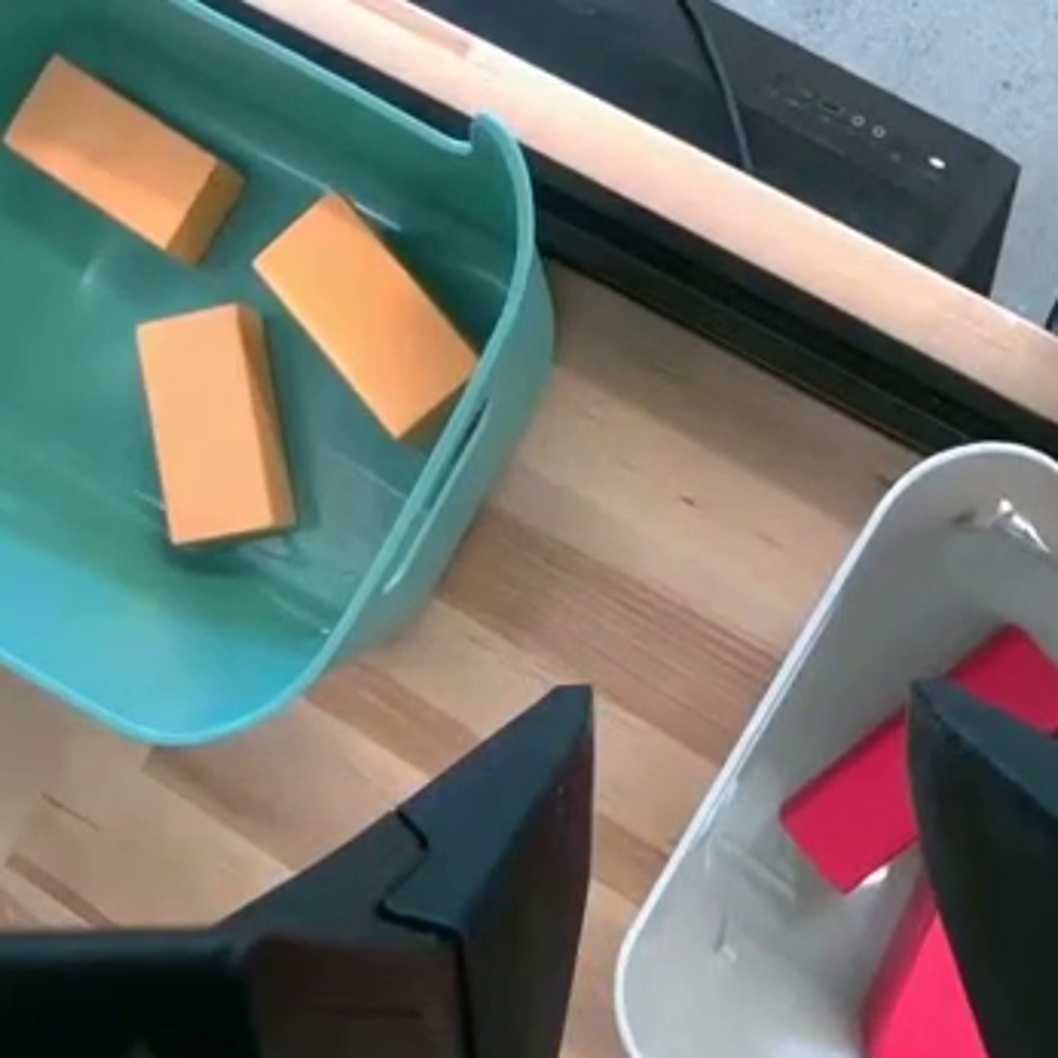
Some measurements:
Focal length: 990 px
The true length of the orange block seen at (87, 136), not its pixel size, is 6.4 cm.
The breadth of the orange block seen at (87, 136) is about 2.9 cm.
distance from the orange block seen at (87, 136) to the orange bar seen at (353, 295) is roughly 10.2 cm
